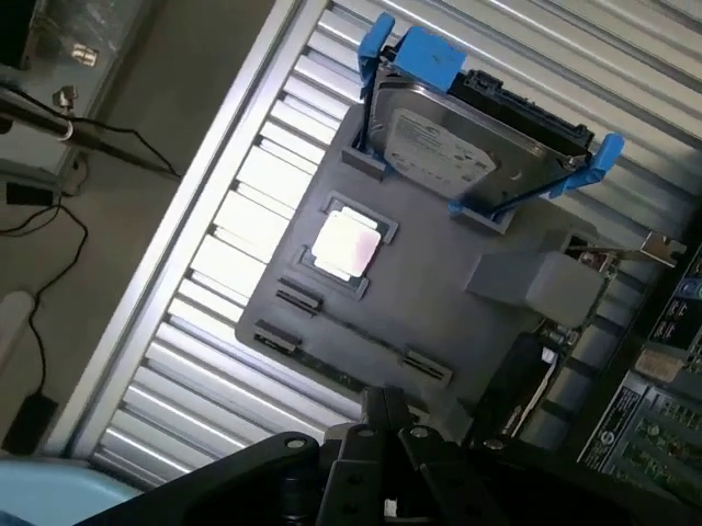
What's the distance from my viewpoint to the hard drive located at column 462, row 148? No need to be exact. Answer in a sentence. Its depth is about 22 cm.
What's the distance from my viewpoint to the point at column 565, row 231? No need to be exact. Answer in a sentence. Its depth is about 30 cm.
What's the distance from my viewpoint to the point at column 517, row 112? No need to be exact. Answer in a sentence. Its depth is about 18 cm.
What's the distance from my viewpoint to the point at column 694, row 321? No need to be exact. Answer in a sentence. Its depth is about 29 cm.
What's the distance from my viewpoint to the point at column 278, row 198? No need to be exact. Answer in a sentence. Its depth is about 34 cm.
What's the distance from my viewpoint to the point at column 114, row 358? No need to be exact. Answer in a sentence. Its depth is about 35 cm.
